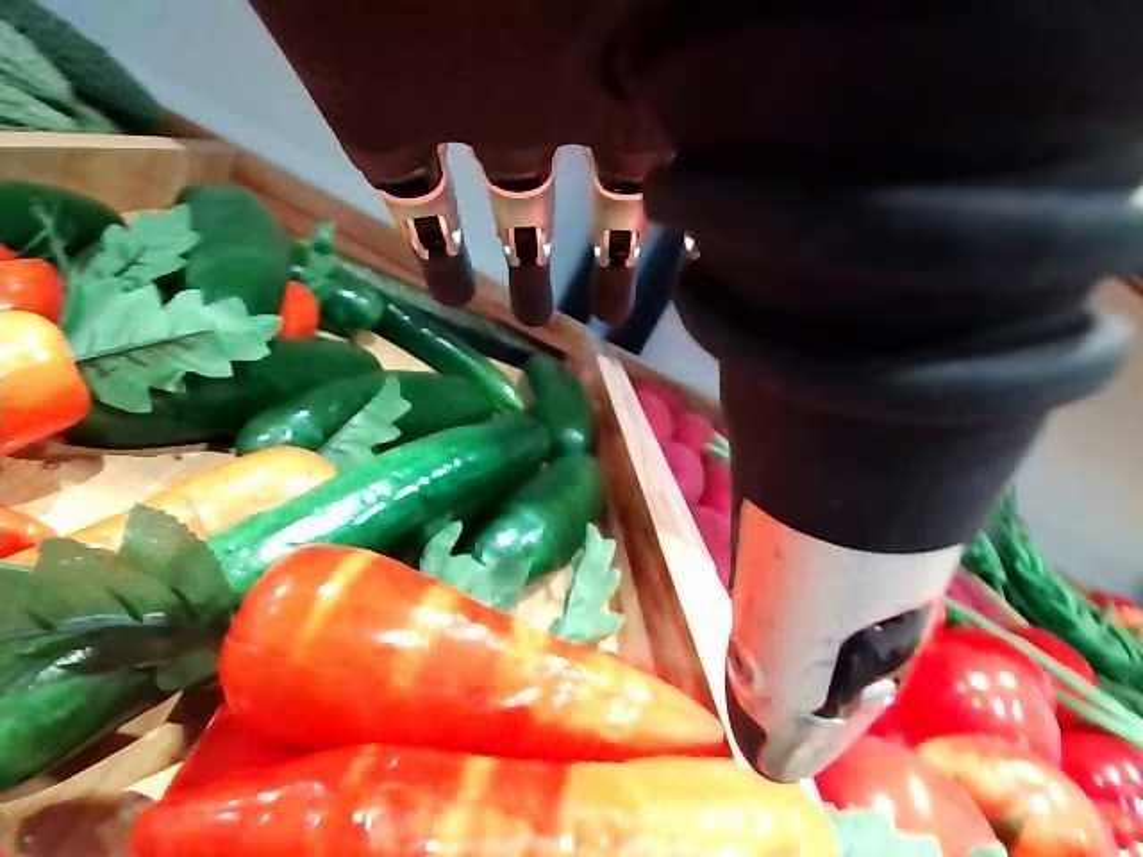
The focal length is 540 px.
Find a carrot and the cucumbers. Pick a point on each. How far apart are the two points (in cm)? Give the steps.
Carrot: at (449, 670), depth ~ 12.6 cm
Cucumbers: at (402, 491), depth ~ 20.6 cm
Difference across the image ~ 5.2 cm
Depth difference = 20.6 - 12.6 = 8.0 cm
Total distance = sqrt(difference across the image**2 + depth difference**2) = sqrt(5.2**2 + 8.0**2) = 9.5 cm
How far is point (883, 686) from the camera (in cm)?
7.9
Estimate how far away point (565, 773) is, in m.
0.12
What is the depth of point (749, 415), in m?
0.07
